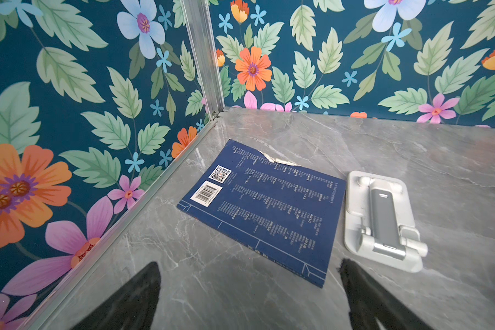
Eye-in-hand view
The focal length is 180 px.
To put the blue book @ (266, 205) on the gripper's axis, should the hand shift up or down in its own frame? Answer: To aim directly at the blue book @ (266, 205), the end effector must shift, in its own frame, down.
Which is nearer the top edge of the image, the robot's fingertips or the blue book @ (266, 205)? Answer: The blue book @ (266, 205) is nearer the top of the image than the robot's fingertips.
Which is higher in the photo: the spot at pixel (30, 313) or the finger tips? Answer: The finger tips are higher in the photo.
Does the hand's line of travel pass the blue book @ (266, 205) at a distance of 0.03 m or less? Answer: No.
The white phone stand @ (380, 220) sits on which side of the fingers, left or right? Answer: With the gripper as reference, the white phone stand @ (380, 220) sits to the right.
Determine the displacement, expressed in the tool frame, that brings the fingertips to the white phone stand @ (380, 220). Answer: In the end effector's frame, the offset from the fingertips to the white phone stand @ (380, 220) is 0.129 m to the right, 0.040 m down and 0.080 m forward.
